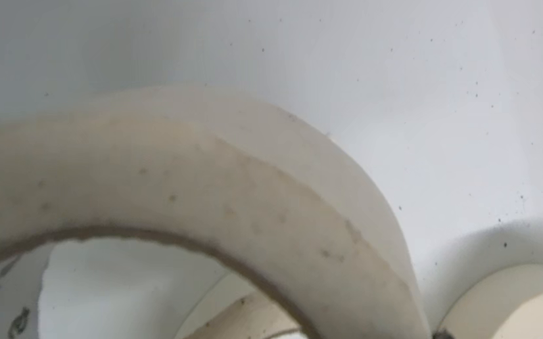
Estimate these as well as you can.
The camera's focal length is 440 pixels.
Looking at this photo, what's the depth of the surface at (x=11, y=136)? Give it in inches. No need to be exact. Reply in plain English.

3 inches, roughly.

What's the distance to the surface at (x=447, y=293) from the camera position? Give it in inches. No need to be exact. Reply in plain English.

Close to 8 inches.

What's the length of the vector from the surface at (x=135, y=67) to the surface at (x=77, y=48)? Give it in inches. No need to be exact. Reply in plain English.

That's roughly 1 inch.

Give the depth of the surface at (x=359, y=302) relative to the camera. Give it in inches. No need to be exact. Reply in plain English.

It's about 3 inches away.

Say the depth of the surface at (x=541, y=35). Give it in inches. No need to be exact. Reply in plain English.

8 inches from the camera.

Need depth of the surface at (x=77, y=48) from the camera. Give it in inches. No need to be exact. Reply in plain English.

Its depth is about 8 inches.

